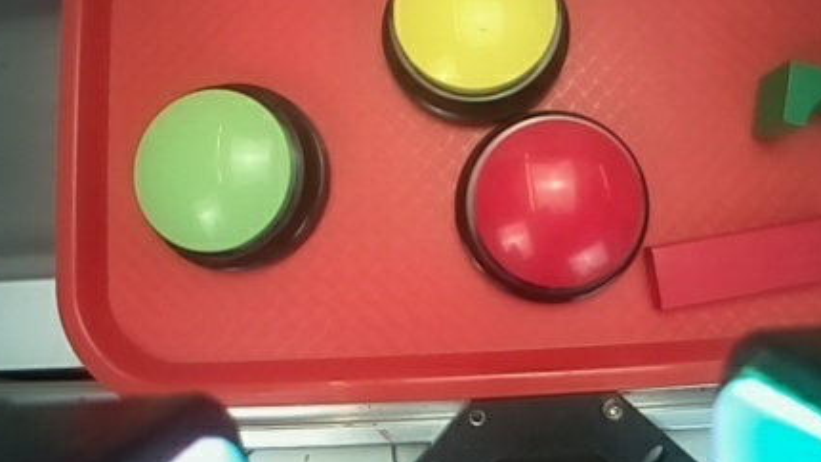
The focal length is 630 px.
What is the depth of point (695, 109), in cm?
30.3
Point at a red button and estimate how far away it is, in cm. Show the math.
Position in the image: (552, 201)
Edges: (554, 115), (554, 300)
Apparent size = 300 - 115 = 185 px
Actual size ≈ 8.1 cm
Depth = focal length · actual size / apparent size = 630 · 8.1 / 185 = 27.6 cm
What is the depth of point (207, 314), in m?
0.288
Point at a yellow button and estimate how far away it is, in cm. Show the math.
Position in the image: (476, 21)
Edges: (392, 17), (560, 17)
Apparent size = 560 - 392 = 168 px
Actual size ≈ 7.1 cm
Depth = focal length · actual size / apparent size = 630 · 7.1 / 168 = 26.6 cm
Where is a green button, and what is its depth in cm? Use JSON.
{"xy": [218, 172], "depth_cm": 25.2}
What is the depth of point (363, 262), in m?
0.292
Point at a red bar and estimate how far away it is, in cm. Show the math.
Position in the image: (755, 260)
Edges: (746, 231), (757, 295)
Apparent size = √((757 - 746)² + (295 - 231)²) = 65 px
Actual size ≈ 3.0 cm
Depth = focal length · actual size / apparent size = 630 · 3.0 / 65 = 29.1 cm
